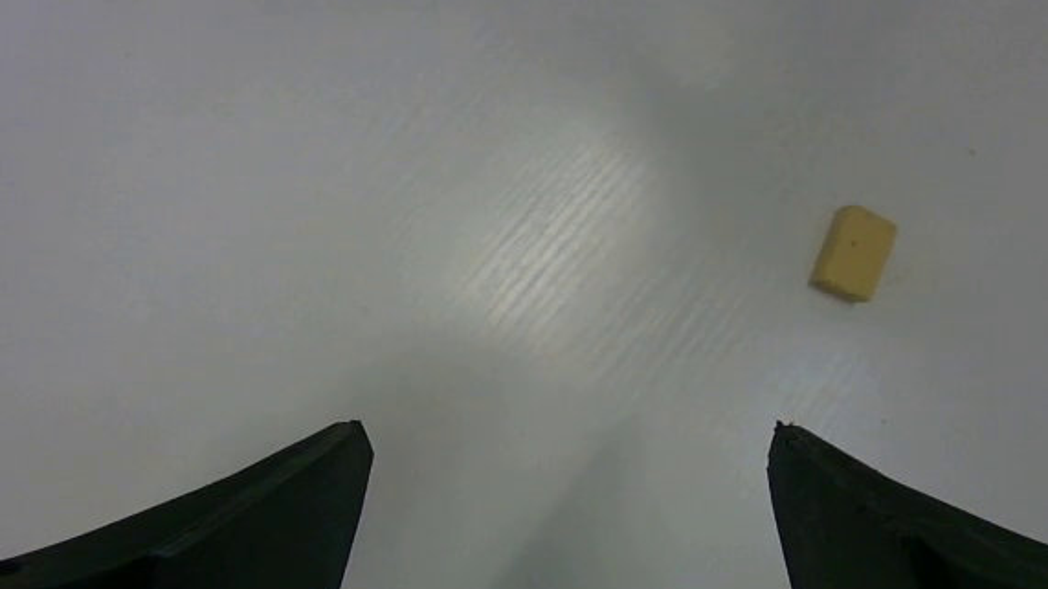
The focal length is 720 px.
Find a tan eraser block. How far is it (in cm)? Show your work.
Location: (858, 243)
Edge pixels: (837, 297), (871, 213)
Apparent span = √((871 − 837)² + (297 − 213)²) = 91 px
Physical span ≈ 3.5 cm
Depth = focal length × physical span / apparent span = 720 × 3.5 / 91 = 27.7 cm
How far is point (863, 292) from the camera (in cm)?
27.6
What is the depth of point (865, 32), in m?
0.288
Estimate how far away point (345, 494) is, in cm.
13.8
